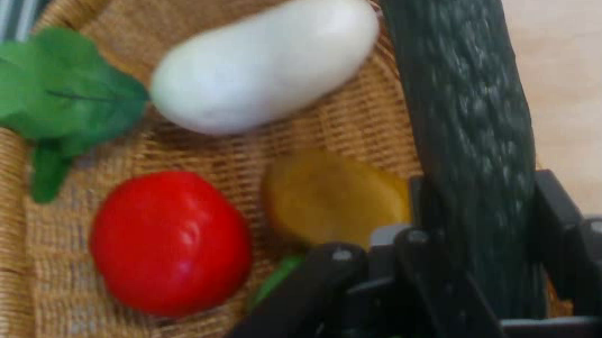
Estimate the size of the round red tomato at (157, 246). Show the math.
Actual size ~ 7.3 cm
Edge pixels: (96, 262), (247, 224)
Size in the image = sqrt((247 - 96)**2 + (262 - 224)**2) = 156 px
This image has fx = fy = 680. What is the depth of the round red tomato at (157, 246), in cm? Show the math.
Depth = focal length * actual size / size in the image = 680 * 7.3 / 156 = 31.8 cm
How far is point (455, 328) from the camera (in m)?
0.10
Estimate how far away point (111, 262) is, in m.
0.32
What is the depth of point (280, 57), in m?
0.35
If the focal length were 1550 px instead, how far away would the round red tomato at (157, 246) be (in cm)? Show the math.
Depth = focal length * actual size / size in the image = 1550 * 7.3 / 156 = 72.5 cm
